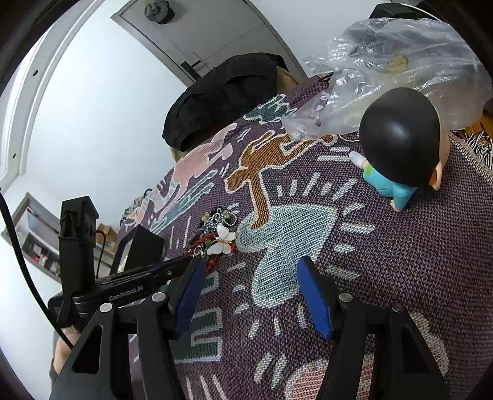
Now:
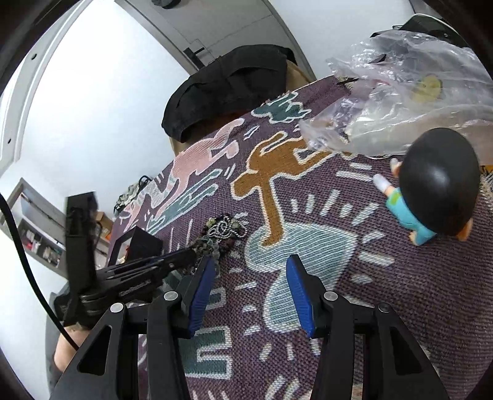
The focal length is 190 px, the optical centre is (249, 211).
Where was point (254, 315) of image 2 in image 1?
[243, 294]
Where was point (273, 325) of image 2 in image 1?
[260, 301]
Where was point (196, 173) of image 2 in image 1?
[195, 176]
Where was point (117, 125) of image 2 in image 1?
[120, 139]
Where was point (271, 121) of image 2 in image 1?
[261, 122]
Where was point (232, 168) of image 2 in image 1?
[226, 167]
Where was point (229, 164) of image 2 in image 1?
[223, 164]
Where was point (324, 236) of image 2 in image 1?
[306, 213]
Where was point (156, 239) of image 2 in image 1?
[158, 237]
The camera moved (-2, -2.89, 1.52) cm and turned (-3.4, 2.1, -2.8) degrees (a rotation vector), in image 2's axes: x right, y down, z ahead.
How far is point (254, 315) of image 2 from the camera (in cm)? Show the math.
In image 1: (243, 294)
Lens distortion: too large to triangulate
Depth by eye ≈ 15.7 cm
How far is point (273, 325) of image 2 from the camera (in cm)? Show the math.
In image 1: (260, 301)
Lens distortion: too large to triangulate
Depth by eye ≈ 14.3 cm
